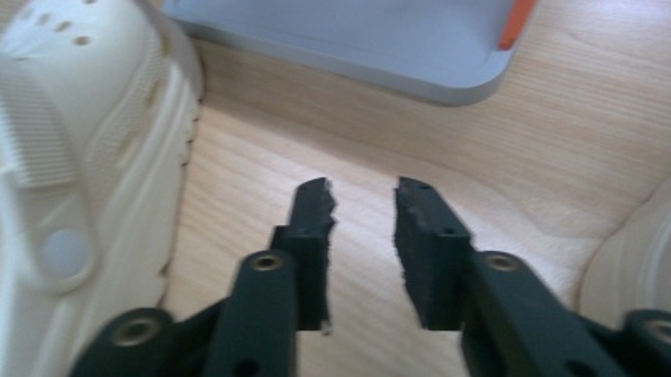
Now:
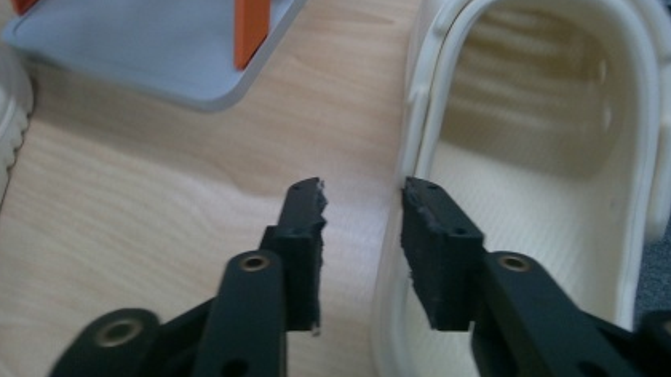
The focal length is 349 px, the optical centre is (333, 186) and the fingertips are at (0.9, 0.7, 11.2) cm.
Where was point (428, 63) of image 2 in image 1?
out of view
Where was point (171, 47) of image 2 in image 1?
[384, 19]
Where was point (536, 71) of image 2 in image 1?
out of view
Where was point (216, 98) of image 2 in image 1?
[472, 87]
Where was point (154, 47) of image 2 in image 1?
[358, 18]
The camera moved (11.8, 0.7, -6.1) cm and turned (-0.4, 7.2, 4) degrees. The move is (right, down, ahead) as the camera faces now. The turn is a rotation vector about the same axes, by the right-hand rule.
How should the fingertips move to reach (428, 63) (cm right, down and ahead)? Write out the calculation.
Same point in image 1: out of view, so can't triangulate
Depth by eye ~ 12.1 cm
Right of the camera = (x - centre x) * depth / focal length = (428 - 333) * 12.1 / 349 = 3.3 cm
Down from the camera = (y - centre y) * depth / focal length = (63 - 186) * 12.1 / 349 = -4.3 cm
From the fingertips = (right, down, depth) - fingertips = (3.3, -4.3, 12.1) - (0.9, 0.7, 11.2) = (2.4, -5.0, 0.9) cm
Is that point where the fingertips would close? no
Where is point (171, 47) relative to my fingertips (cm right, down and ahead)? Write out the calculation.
Same point in image 1: (384, 19)
Lens distortion: small
With the camera's turn undone = (384, 19) rotated by (0.4, -7.2, -4) degrees = (328, 16)
Parallax in x = 328 - 171 = 157 px
Pixels from centre = 328 - 333 = -5 px
Depth = (focal length * move right - pixels from centre * move ahead) / parallax = (349 * 11.8 - (-5) * (-6.1)) / 157 = (4118.2 - 30.5) / 157 = 4087.7 / 157 = 26.0 cm
Right of the camera = (x - centre x) * depth / focal length = (171 - 333) * 26.0 / 349 = -12.1 cm
Down from the camera = (y - centre y) * depth / focal length = (47 - 186) * 26.0 / 349 = -10.4 cm
From the fingertips = (right, down, depth) - fingertips = (-12.1, -10.4, 26.0) - (0.9, 0.7, 11.2) = (-13.0, -11.1, 14.8) cm
Is that point where the fingertips would close? no
